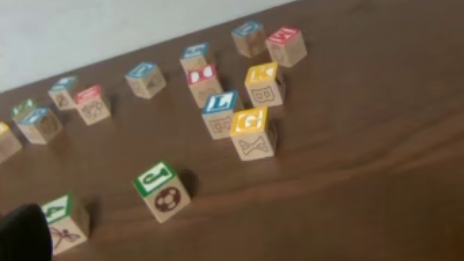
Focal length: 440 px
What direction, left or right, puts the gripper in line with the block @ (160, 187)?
Left.
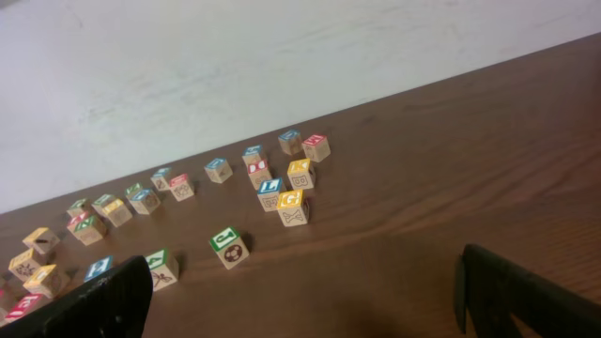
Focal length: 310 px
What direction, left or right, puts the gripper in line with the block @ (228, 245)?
Left.
